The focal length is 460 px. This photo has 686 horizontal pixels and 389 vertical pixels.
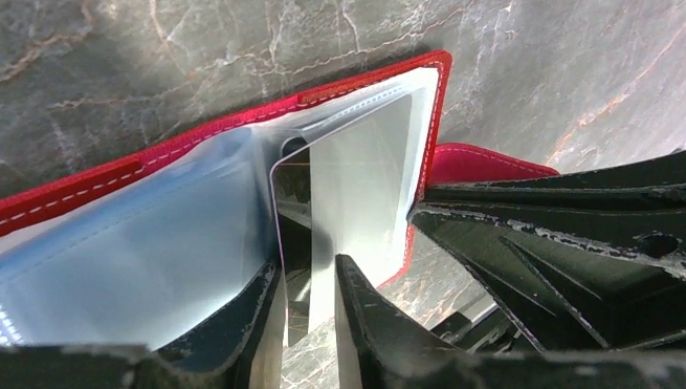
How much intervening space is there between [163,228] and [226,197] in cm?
1.8

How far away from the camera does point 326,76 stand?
0.12 metres

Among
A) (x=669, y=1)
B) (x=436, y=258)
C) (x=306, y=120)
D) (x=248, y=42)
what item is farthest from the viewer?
(x=669, y=1)

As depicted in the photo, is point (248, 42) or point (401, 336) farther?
point (248, 42)

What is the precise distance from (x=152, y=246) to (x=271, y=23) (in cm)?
6.0

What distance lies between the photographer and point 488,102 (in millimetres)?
187

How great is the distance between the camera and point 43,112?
0.08 meters

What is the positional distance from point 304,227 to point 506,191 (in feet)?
0.25

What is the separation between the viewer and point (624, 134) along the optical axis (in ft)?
1.10

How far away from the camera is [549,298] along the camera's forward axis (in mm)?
170

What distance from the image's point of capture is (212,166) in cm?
11.0

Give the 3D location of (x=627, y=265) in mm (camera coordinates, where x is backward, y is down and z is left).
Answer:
(-150, 23, -91)

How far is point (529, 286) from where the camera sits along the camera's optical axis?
0.565 feet

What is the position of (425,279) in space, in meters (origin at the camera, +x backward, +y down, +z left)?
(-0.239, 0.045, -0.043)

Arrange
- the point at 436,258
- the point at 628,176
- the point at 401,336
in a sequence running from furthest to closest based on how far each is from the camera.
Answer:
1. the point at 436,258
2. the point at 628,176
3. the point at 401,336

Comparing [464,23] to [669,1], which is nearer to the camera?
[464,23]

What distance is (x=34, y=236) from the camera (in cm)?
9.2

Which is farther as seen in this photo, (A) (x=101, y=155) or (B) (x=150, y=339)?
(B) (x=150, y=339)

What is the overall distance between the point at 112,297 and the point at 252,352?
5.2 cm

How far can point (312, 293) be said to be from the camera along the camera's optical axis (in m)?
0.16

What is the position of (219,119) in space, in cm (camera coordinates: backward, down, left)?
(-10.9, -1.8, 3.0)

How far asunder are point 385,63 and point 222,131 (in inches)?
2.17

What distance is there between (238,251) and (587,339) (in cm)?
12.7
